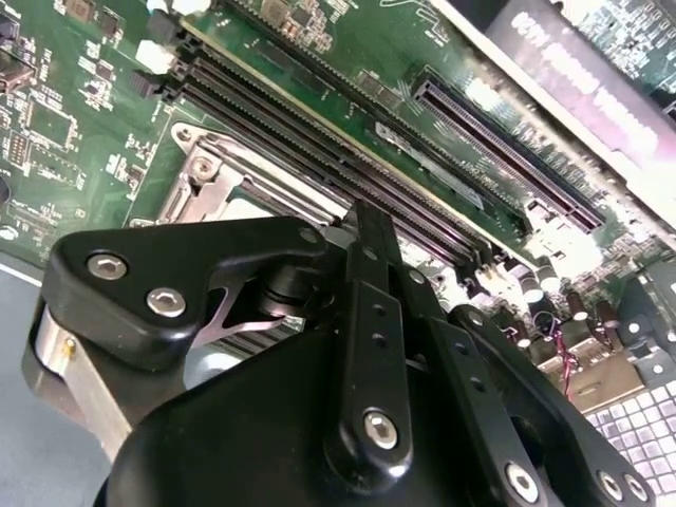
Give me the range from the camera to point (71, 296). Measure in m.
0.068 metres
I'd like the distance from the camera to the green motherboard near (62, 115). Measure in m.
0.159 metres
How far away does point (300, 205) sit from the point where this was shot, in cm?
17.2 centimetres
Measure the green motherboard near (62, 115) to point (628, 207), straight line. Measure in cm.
18.5 centimetres
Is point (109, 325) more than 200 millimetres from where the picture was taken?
nope
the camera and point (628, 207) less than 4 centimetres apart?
nope
